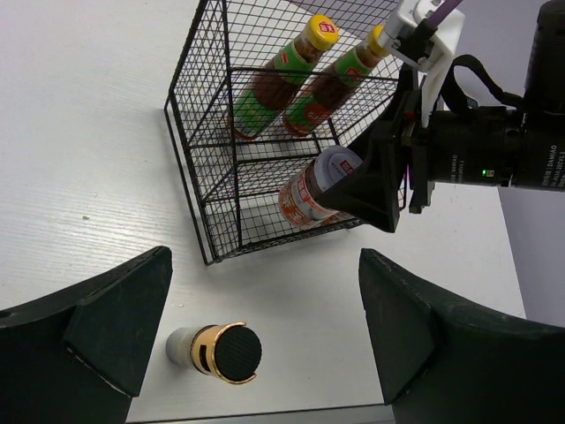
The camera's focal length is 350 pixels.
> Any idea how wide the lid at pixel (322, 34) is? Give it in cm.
roughly 3.1 cm
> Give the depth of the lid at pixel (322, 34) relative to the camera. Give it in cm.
32.1 cm, roughly.
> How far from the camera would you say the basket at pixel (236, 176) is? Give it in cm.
Roughly 32.4 cm.
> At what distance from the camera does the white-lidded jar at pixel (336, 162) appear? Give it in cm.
Approximately 34.1 cm.
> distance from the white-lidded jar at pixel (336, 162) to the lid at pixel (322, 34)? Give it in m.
That's roughly 0.120 m.
